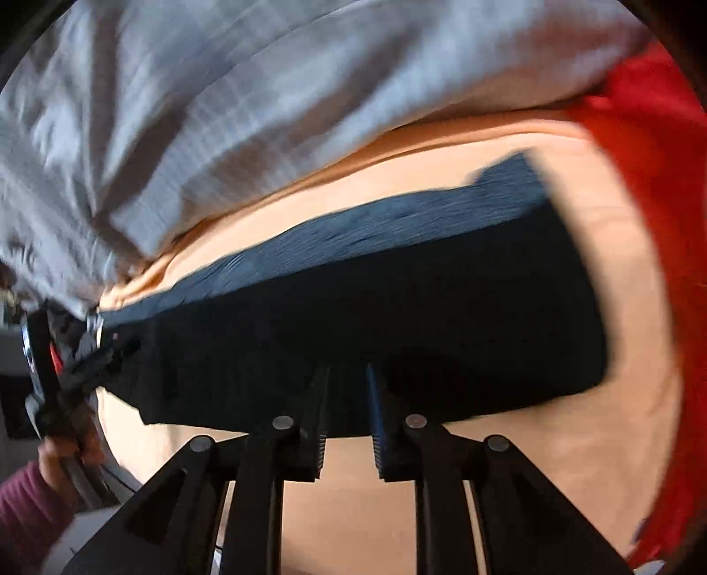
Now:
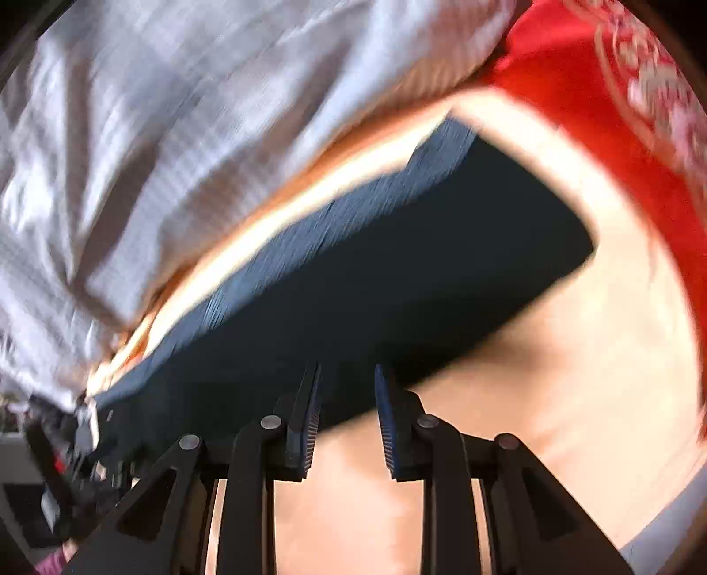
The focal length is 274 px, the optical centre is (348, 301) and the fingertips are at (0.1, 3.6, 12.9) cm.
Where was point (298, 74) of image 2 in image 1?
[350, 55]
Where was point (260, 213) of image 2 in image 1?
[289, 191]
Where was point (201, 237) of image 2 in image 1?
[226, 200]
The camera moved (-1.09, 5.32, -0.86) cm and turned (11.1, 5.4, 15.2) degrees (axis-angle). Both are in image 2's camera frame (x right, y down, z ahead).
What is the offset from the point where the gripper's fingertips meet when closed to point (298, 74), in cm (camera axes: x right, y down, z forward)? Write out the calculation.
Same point in image 1: (350, 55)
Lens distortion: too large to triangulate
Depth ≈ 16.1 cm
Right of the camera ≈ -4.0 cm
Down from the camera ≈ -18.2 cm
From the fingertips = (right, down, depth) − fingertips = (-4.0, -18.2, 16.1) − (0.1, 3.6, 12.9) = (-4.1, -21.8, 3.2) cm
Is that point where the fingertips would close? no
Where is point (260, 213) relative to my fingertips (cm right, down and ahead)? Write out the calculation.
Same point in image 1: (289, 191)
Lens distortion: small
With the camera's turn undone = (289, 191) rotated by (-11.1, -5.4, -15.2) degrees = (246, 268)
Shift in y = 268 − 213 = 55 px
Pixels from centre = 268 − 301 = -33 px
Depth = (focal length × move down − pixels from centre × move ahead) ÷ shift = (274 × 5.32 − (-33) × (-0.86)) ÷ 55 = (1457.68 − 28.38) ÷ 55 = 1429.3 ÷ 55 = 26.0 cm
Right of the camera ≈ -9.0 cm
Down from the camera ≈ -9.0 cm
From the fingertips = (right, down, depth) − fingertips = (-9.0, -9.0, 26.0) − (0.1, 3.6, 12.9) = (-9.1, -12.6, 13.1) cm
Is that point where the fingertips would close? no
